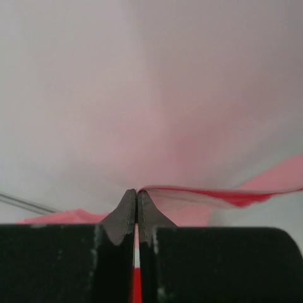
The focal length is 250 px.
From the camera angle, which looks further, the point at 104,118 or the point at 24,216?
the point at 24,216

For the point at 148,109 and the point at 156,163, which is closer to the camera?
the point at 148,109

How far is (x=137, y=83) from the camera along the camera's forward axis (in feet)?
1.55

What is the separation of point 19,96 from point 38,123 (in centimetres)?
8.9

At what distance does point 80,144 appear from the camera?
0.66m

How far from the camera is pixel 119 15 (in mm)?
367

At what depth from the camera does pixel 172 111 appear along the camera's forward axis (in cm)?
53.7

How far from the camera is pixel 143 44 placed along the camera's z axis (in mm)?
402

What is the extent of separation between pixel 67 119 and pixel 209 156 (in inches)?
15.27

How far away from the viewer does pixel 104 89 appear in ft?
1.61

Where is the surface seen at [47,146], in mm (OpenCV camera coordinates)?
(-293, -15, 676)

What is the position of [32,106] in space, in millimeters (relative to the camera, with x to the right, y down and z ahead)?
(-271, -102, 545)

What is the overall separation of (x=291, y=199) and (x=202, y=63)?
1.158ft

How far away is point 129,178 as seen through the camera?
82.6 centimetres

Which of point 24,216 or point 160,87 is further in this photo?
point 24,216

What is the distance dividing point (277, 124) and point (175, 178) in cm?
35.8

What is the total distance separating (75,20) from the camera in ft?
1.23

